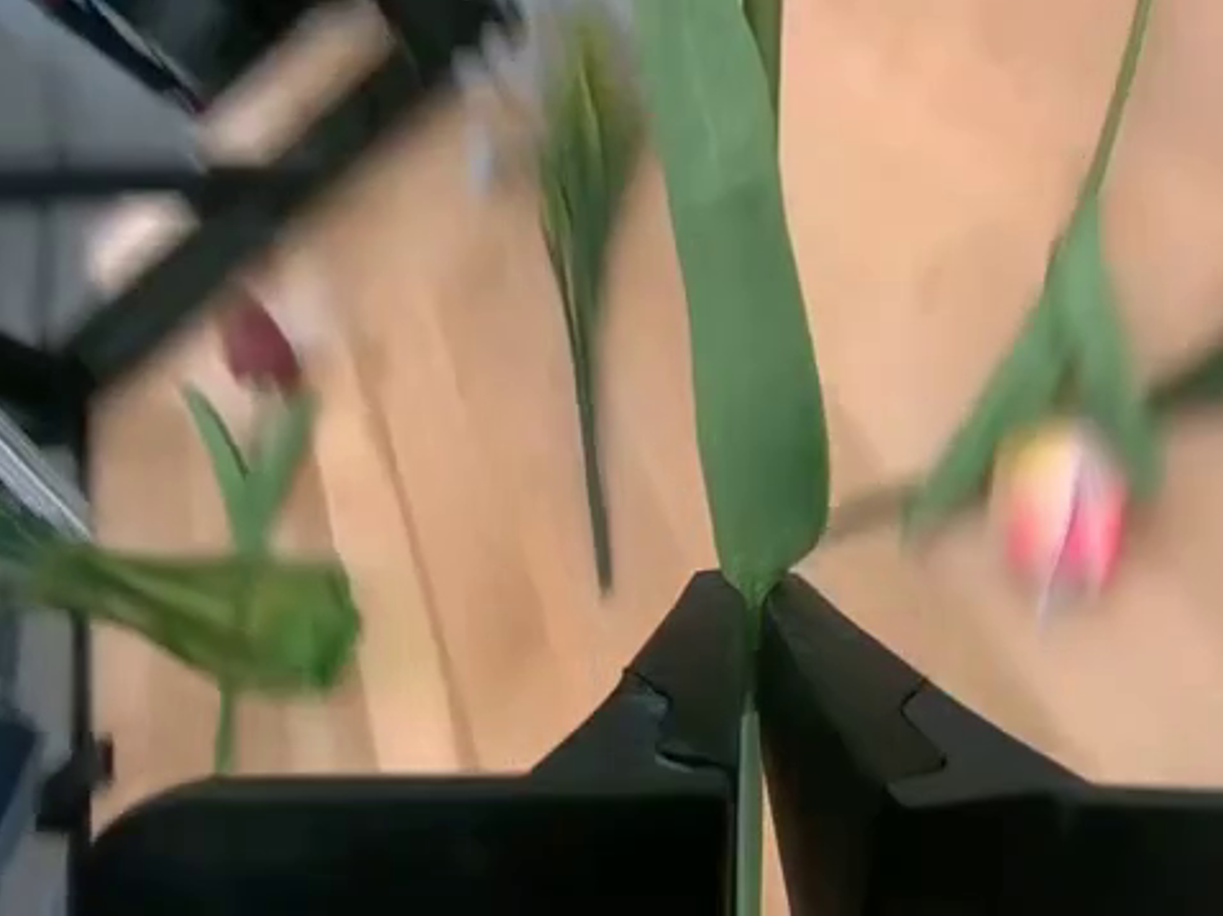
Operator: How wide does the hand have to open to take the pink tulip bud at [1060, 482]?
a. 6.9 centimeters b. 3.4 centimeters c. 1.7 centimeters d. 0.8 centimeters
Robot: b
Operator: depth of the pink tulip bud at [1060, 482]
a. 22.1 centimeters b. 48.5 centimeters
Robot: a
